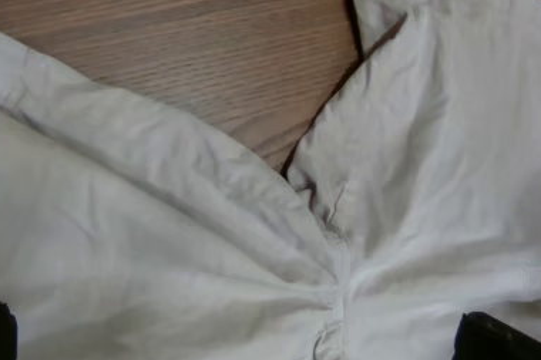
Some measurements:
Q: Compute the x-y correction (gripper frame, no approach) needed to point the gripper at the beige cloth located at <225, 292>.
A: 8 mm to the left / 144 mm down.
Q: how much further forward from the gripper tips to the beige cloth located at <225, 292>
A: 174 mm.
